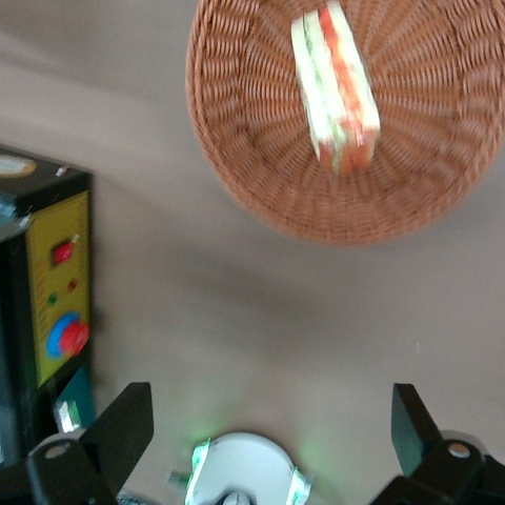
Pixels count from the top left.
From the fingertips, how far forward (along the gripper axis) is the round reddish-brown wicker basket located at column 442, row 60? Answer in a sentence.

For the fingertips to be even with the round reddish-brown wicker basket, the arm must advance 9.7 inches.

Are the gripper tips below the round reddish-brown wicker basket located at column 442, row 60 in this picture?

Yes.

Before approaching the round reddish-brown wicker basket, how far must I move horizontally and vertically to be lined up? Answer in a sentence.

The end effector points straight at the round reddish-brown wicker basket after shifting 5.5 inches right and 7.7 inches up.

